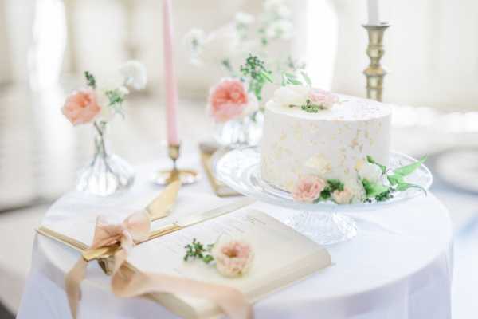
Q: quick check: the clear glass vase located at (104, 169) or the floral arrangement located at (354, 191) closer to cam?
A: The floral arrangement.
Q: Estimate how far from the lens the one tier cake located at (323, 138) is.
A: About 42.7 inches.
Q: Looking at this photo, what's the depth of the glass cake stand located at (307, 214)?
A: About 46.2 inches.
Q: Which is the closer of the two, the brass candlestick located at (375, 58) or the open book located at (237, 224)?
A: The open book.
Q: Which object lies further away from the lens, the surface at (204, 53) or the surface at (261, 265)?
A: The surface at (204, 53).
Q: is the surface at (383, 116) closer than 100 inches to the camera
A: Yes.
